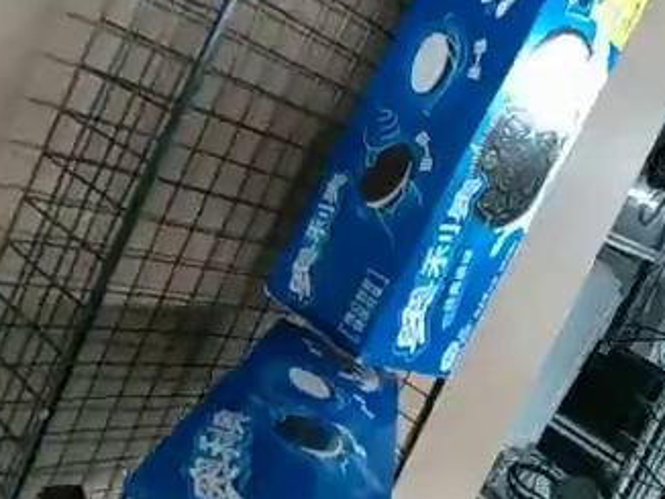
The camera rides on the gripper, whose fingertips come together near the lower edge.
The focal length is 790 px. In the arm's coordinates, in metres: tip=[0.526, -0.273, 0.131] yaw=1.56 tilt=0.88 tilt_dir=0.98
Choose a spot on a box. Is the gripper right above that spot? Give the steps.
Box: pixel (523, 13)
Spot straight below the gripper: (39, 247)
Gap right in the image ≈ 0.150 m
Gap up in the image ≈ 0.047 m
Image right, in the arm's axes = (cos(yaw), sin(yaw)) = (cos(1.56), sin(1.56)) = (0.011, 1.000)
Image up, in the arm's axes = (-sin(yaw), cos(yaw)) = (-1.000, 0.011)
Move = gap right × image right + gap up × image up = 0.150 × (0.011, 1.000) + 0.047 × (-1.000, 0.011) = (-0.045, 0.151) m
Goal = tip + move = (0.526, -0.273) + (-0.045, 0.151) = (0.481, -0.122) m
Distance to move = √((-0.045)² + 0.151²) = 0.158 m
Lined up (within 0.02 m)? 0.158 ≥ 0.02, so no
